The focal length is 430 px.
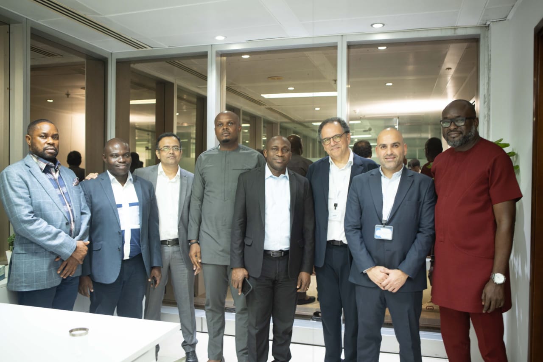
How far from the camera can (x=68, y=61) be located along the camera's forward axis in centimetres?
450

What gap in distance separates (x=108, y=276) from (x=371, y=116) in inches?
106

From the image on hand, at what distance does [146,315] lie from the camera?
134 inches

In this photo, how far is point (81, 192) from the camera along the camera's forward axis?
302cm

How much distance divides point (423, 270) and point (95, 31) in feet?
11.7

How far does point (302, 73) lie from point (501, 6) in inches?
72.1

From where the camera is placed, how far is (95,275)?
300cm

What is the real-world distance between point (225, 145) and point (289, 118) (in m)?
1.16

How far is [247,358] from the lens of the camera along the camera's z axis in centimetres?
318

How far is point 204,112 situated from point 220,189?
1617 millimetres

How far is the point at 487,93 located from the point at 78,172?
4.11 meters

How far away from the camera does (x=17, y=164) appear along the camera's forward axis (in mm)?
2754

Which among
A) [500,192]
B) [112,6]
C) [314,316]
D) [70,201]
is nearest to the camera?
[500,192]

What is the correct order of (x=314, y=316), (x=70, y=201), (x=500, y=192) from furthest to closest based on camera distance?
(x=314, y=316), (x=70, y=201), (x=500, y=192)

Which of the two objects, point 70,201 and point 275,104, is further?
point 275,104

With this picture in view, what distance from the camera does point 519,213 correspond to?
10.6 feet

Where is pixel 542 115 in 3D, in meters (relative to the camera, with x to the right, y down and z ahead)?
(1.76, -0.43, 2.79)

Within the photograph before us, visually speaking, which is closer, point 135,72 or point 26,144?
point 26,144

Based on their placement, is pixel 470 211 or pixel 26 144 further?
pixel 26 144

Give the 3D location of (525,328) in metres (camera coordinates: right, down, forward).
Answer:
(1.79, 1.04, 3.03)

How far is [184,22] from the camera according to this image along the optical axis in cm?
380

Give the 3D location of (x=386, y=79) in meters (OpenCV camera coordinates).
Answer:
(1.12, -0.99, 4.19)

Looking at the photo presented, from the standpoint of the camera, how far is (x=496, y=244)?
2.42 metres
